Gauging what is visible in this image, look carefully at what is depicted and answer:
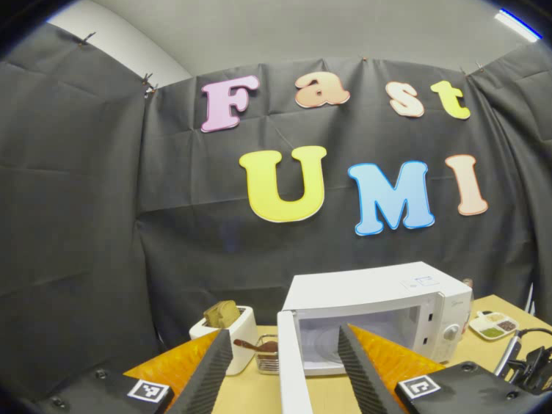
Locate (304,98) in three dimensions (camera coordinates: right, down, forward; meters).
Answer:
(0.132, -0.595, 1.016)

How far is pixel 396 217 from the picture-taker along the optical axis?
84.5cm

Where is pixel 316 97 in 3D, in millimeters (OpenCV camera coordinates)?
(188, -605, 1009)

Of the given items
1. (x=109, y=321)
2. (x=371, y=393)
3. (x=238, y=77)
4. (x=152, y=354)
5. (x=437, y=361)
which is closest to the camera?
(x=371, y=393)

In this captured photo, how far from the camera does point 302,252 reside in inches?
33.73

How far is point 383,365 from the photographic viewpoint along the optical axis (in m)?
0.081

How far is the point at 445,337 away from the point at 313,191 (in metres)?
0.726

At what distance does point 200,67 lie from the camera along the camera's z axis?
1887 millimetres

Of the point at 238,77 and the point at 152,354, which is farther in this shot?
the point at 238,77

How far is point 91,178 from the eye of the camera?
27.06 inches

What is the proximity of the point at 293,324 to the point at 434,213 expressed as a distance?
2.643 feet

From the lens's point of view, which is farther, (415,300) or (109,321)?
(109,321)

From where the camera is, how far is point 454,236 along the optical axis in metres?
0.788

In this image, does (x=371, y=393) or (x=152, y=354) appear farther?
(x=152, y=354)

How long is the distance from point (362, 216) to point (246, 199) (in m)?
0.457

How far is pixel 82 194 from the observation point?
0.644 m

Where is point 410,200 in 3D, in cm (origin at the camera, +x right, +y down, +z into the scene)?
(55.1, -4.2, 85.1)

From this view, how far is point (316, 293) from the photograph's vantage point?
1.712 feet

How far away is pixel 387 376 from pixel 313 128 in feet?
3.360

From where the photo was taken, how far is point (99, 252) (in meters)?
0.663

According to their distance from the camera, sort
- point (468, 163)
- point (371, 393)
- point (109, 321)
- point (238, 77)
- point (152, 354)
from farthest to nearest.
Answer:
point (238, 77), point (468, 163), point (152, 354), point (109, 321), point (371, 393)

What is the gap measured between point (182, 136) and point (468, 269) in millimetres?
1471

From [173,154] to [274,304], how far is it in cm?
84.7
